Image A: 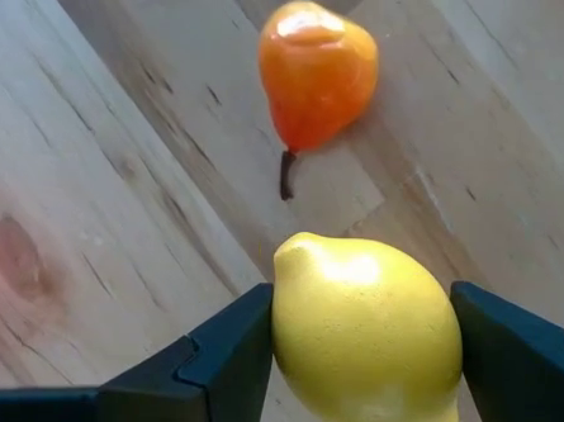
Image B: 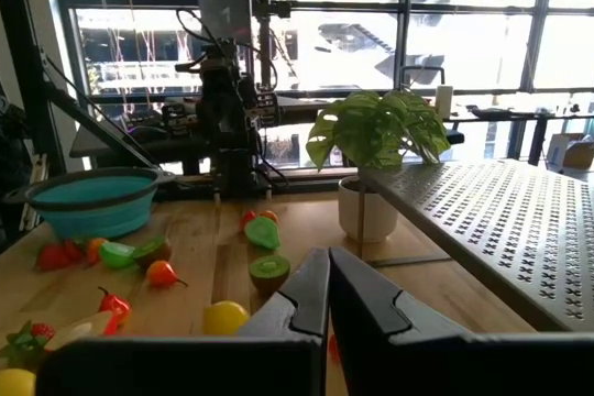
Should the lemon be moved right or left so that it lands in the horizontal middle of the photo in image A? Left
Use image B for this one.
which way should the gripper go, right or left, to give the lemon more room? Right
